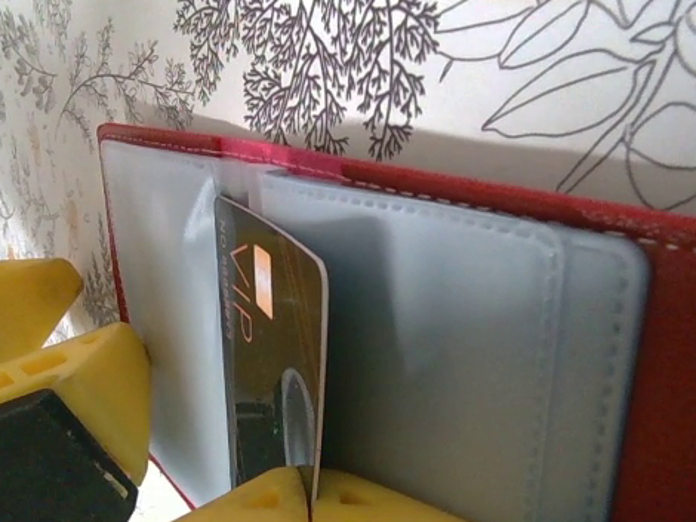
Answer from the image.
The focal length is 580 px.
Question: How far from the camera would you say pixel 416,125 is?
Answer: 8.0 centimetres

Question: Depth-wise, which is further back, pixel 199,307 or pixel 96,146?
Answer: pixel 96,146

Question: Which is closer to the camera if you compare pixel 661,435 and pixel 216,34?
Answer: pixel 661,435

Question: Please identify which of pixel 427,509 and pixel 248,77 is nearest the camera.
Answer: pixel 427,509

